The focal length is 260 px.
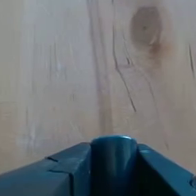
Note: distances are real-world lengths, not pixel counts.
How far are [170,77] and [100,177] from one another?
58 millimetres

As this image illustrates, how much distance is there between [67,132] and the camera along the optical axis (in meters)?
0.108

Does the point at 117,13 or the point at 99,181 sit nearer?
the point at 99,181

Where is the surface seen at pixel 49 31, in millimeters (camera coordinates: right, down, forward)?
(-23, -32, 125)

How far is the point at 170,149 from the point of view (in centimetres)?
10.7

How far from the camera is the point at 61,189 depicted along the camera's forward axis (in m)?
0.058

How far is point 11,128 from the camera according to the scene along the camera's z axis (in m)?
0.107

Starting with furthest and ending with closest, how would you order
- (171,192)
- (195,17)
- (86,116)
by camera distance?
(195,17) → (86,116) → (171,192)

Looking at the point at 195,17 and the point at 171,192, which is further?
the point at 195,17

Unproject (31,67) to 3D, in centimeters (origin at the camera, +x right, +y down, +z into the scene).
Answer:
(-3.1, -1.4, 11.8)

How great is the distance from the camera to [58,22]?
0.417 feet

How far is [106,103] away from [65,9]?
53 millimetres

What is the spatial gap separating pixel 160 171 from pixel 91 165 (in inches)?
0.94

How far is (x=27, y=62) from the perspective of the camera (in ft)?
0.389

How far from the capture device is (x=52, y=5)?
0.131m

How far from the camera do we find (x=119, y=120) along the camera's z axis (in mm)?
111

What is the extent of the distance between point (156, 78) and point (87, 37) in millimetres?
38

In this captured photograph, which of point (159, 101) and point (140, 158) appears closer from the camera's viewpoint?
point (140, 158)

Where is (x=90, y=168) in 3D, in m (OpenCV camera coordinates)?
(-0.002, 0.024, 0.088)

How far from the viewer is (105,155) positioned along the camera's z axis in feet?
0.286

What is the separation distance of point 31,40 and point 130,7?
5.2 centimetres

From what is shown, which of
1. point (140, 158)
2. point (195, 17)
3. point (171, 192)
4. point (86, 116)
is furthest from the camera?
point (195, 17)
